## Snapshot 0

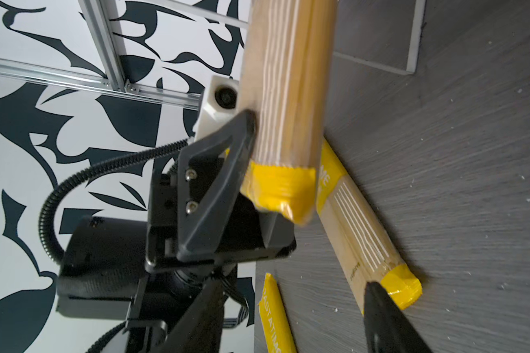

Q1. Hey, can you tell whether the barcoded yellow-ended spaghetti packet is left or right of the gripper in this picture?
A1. right

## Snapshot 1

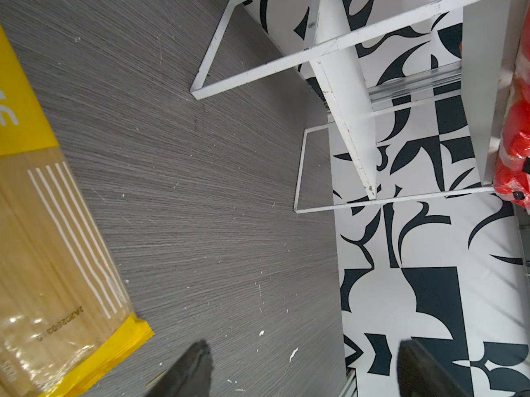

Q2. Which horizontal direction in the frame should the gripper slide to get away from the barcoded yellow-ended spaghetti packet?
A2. right

